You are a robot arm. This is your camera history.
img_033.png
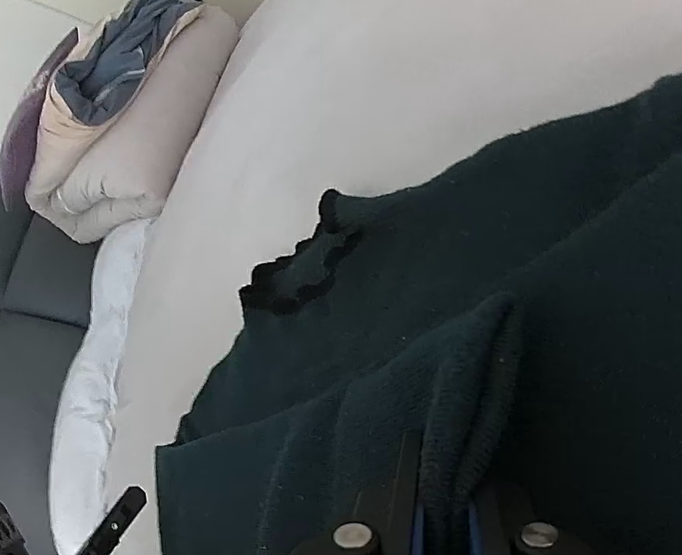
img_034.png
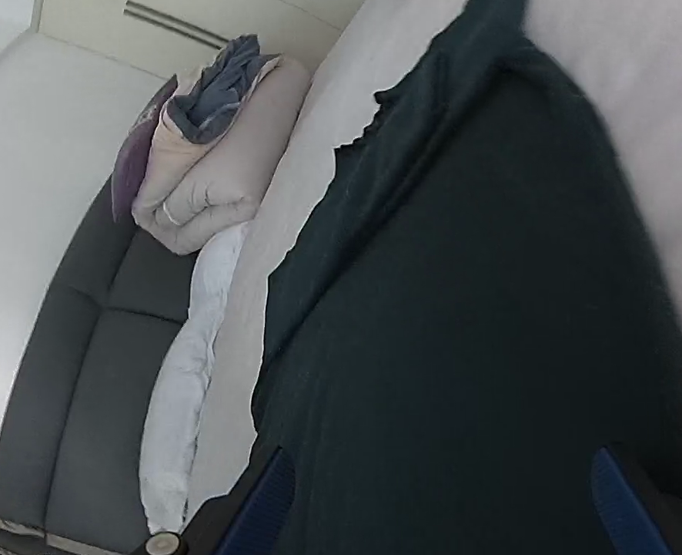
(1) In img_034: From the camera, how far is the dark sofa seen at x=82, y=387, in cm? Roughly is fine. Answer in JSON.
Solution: {"value_cm": 149}
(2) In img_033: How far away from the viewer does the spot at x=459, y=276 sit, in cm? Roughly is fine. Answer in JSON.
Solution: {"value_cm": 16}
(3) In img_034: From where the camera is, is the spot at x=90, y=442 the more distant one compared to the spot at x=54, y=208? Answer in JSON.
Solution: {"value": false}
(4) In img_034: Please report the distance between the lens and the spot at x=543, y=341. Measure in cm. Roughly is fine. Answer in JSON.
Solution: {"value_cm": 17}
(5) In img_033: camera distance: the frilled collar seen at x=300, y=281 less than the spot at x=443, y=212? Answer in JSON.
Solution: {"value": false}
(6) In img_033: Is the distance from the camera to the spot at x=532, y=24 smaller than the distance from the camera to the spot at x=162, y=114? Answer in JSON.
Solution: {"value": true}
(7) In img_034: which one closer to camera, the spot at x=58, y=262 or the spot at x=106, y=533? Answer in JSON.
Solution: {"value": "spot at x=106, y=533"}
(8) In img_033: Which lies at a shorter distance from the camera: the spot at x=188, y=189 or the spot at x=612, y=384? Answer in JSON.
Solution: {"value": "spot at x=612, y=384"}
